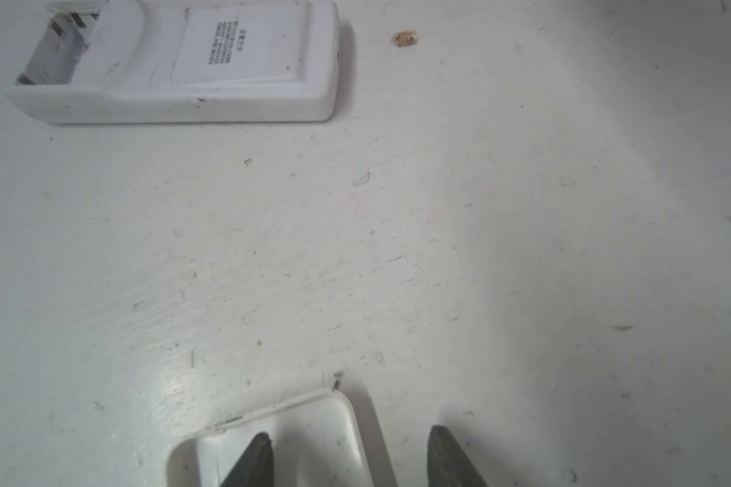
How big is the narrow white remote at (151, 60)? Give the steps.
Actual size: about 13.2 cm
Edge pixels: (29, 60), (337, 60)
Size in the image = 337 - 29 = 308 px
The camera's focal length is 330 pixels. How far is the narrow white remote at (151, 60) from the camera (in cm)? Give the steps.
Depth = focal length * actual size / size in the image = 330 * 13.2 / 308 = 14.1 cm
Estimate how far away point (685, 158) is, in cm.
12.7
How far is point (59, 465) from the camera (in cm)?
10.0
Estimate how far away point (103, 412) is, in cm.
10.5
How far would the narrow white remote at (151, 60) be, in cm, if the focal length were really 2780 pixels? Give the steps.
Depth = focal length * actual size / size in the image = 2780 * 13.2 / 308 = 119.1 cm
